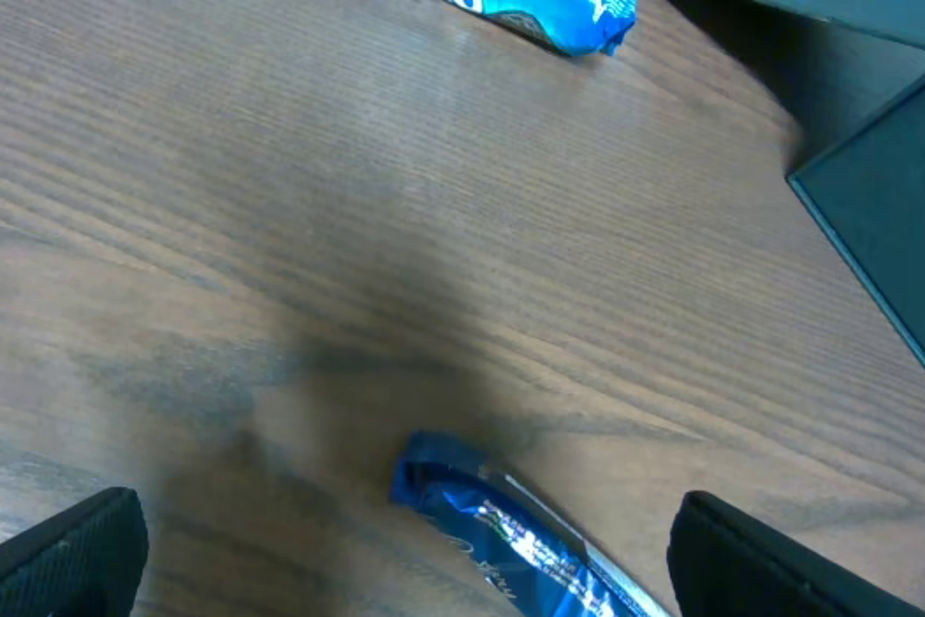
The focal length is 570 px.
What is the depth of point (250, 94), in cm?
23.9
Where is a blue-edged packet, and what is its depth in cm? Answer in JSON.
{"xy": [546, 568], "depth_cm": 18.1}
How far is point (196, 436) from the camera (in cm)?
18.6
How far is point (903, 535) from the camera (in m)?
0.235
